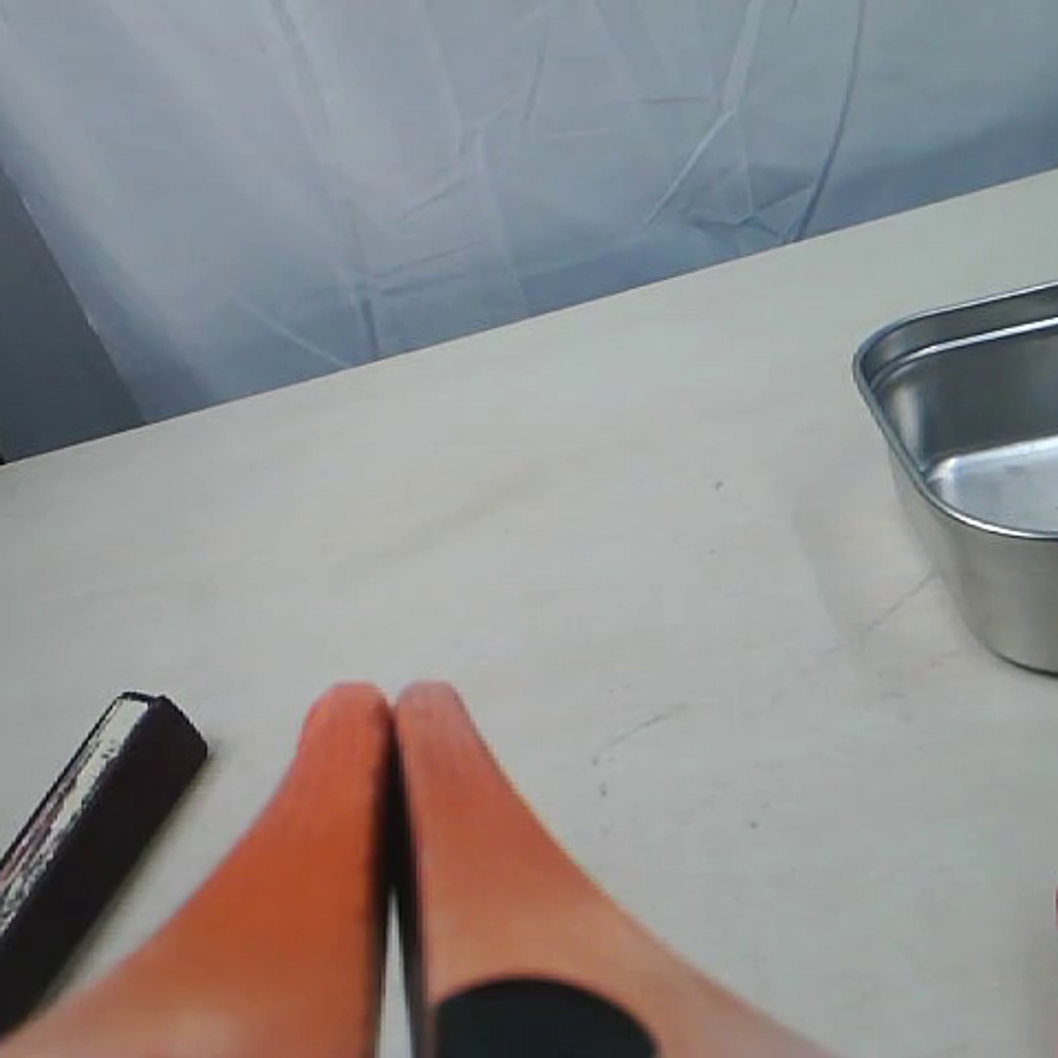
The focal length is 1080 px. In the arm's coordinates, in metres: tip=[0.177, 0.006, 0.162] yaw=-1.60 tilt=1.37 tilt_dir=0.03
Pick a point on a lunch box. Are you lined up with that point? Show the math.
Lunch box: at (999, 486)
Going straight down, the gripper lands: below the image
Offset right in the image ≈ 0.190 m
Offset up in the image ≈ 0.265 m
Image right, in the arm's axes = (cos(yaw), sin(yaw)) = (cos(-1.60), sin(-1.60)) = (-0.029, -1.000)
Image up, in the arm's axes = (-sin(yaw), cos(yaw)) = (1.000, -0.029)
Move = offset right × image right + offset up × image up = 0.190 × (-0.029, -1.000) + 0.265 × (1.000, -0.029) = (0.259, -0.198) m
Target = tip + move = (0.177, 0.006) + (0.259, -0.198) = (0.436, -0.192) m
Length of the move = √(0.259² + (-0.198)²) = 0.326 m
Lined up (within 0.02 m)? 0.326 ≥ 0.02, so no
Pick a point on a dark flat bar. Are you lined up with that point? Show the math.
Dark flat bar: at (51, 871)
Going straight down, the gripper lands: below the image
Offset right in the image ≈ -0.164 m
Offset up in the image ≈ 0.154 m
Image right, in the arm's axes = (cos(yaw), sin(yaw)) = (cos(-1.60), sin(-1.60)) = (-0.029, -1.000)
Image up, in the arm's axes = (-sin(yaw), cos(yaw)) = (1.000, -0.029)
Move = offset right × image right + offset up × image up = -0.164 × (-0.029, -1.000) + 0.154 × (1.000, -0.029) = (0.159, 0.160) m
Target = tip + move = (0.177, 0.006) + (0.159, 0.160) = (0.336, 0.166) m
Length of the move = √(0.159² + 0.160²) = 0.226 m
Lined up (within 0.02 m)? 0.226 ≥ 0.02, so no
